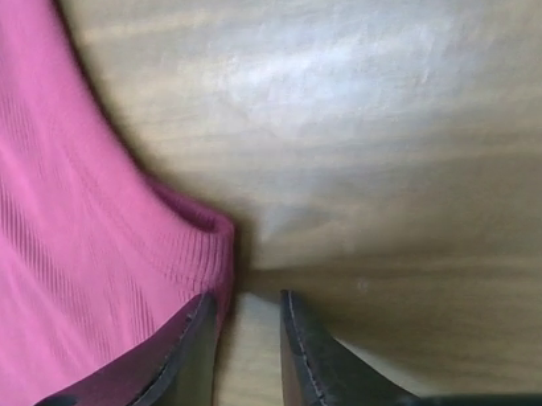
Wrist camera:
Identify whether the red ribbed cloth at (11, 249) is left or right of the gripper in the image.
left

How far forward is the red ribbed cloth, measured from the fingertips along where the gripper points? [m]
0.052 meters

